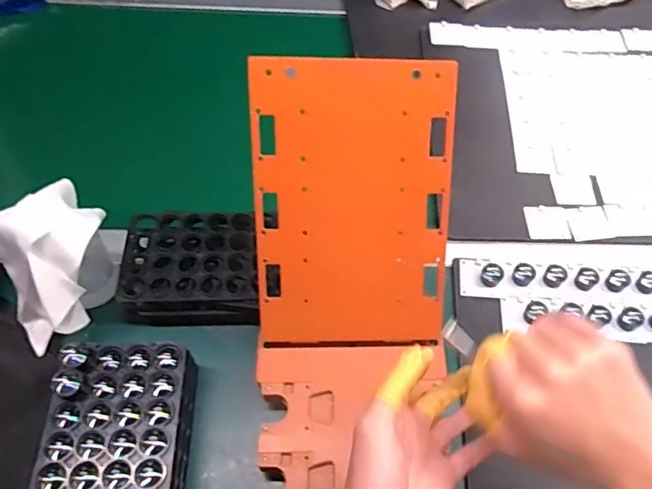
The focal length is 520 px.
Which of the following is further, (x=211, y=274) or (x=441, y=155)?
(x=211, y=274)

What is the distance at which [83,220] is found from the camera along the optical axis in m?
0.465

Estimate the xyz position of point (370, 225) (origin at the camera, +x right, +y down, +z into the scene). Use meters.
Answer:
(0.039, -0.015, 0.439)

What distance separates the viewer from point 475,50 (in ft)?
2.406

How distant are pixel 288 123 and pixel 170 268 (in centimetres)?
19.1

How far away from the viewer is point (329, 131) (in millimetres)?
423

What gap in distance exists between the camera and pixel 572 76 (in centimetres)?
70.9

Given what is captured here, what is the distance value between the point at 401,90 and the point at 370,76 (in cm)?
2.6

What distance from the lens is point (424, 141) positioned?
16.58 inches

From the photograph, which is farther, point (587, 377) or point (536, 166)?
point (536, 166)

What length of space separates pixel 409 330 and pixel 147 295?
0.242 meters

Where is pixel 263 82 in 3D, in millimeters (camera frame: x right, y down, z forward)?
(-46, -122, 412)

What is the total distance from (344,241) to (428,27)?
0.460m

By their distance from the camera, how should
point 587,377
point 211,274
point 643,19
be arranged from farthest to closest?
point 643,19 → point 211,274 → point 587,377

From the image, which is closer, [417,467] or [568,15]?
[417,467]

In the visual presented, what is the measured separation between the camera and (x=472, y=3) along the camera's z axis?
78.9 centimetres

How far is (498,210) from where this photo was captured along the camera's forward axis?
59.6 cm

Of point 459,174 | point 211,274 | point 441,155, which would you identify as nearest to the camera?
point 441,155

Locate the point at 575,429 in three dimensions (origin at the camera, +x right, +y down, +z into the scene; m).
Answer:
(0.141, 0.104, 0.278)

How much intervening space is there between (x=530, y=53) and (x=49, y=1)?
69.6 centimetres

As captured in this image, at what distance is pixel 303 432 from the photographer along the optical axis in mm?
429

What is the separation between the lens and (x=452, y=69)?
40.8 centimetres

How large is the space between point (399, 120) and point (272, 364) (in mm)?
235
